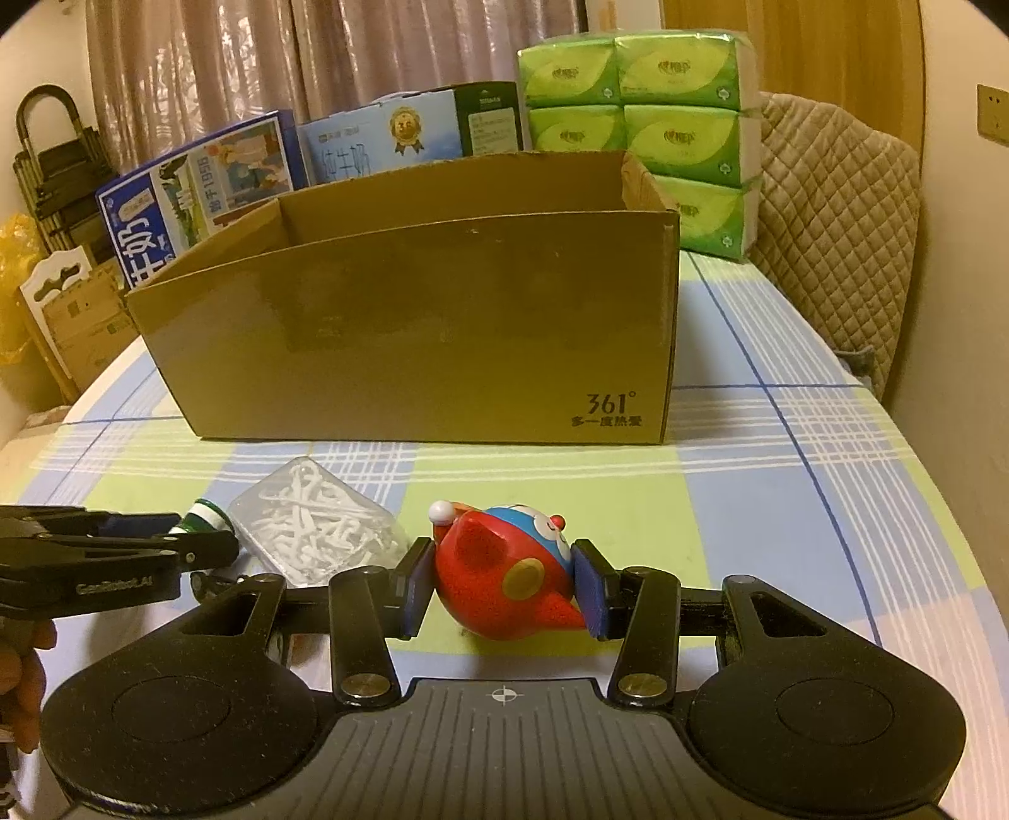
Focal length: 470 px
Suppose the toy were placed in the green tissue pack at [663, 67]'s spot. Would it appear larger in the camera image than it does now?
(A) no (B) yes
A
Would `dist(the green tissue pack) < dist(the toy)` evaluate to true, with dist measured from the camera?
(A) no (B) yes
A
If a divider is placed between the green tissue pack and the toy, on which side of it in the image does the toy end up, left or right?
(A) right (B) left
B
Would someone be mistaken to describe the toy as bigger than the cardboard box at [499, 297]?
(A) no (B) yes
B
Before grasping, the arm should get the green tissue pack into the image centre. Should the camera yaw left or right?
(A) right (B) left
A
